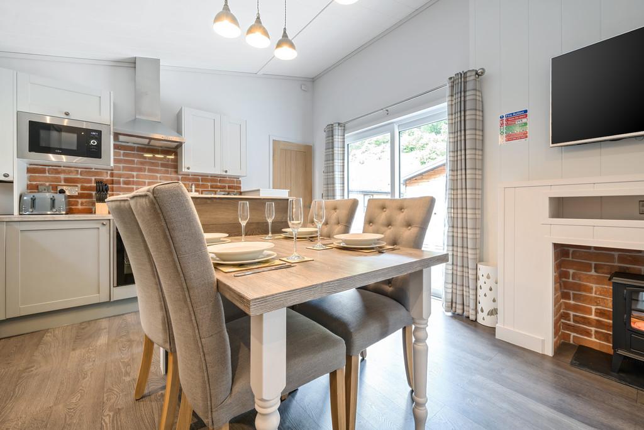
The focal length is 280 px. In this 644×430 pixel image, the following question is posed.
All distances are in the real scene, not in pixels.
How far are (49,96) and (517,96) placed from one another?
410 centimetres

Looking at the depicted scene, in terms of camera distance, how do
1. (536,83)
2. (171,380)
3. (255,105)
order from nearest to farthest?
(171,380) → (536,83) → (255,105)

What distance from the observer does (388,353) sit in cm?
195

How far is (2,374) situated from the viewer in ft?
5.58

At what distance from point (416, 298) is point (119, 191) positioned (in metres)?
3.57

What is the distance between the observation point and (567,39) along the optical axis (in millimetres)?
2023

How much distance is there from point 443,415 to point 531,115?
2208 mm

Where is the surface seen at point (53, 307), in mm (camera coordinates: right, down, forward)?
(-2280, 786, 2398)

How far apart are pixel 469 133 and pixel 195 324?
101 inches

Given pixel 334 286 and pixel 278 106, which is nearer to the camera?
pixel 334 286

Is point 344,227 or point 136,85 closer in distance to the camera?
point 344,227

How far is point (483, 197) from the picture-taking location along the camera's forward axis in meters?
2.53

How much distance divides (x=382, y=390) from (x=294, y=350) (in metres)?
0.90

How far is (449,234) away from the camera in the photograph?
2.63 m

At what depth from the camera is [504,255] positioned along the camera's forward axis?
212 cm

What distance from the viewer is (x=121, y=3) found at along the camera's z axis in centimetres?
238

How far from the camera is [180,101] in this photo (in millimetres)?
3746

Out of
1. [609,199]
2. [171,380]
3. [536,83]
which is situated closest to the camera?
[171,380]

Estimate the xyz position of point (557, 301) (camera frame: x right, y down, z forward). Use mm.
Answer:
(1674, 613, 2006)

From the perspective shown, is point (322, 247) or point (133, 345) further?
point (133, 345)

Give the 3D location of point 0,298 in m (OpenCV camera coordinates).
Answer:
(-2.52, 0.66, 2.21)

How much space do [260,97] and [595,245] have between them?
13.9 ft

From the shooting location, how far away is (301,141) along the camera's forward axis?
15.7 feet
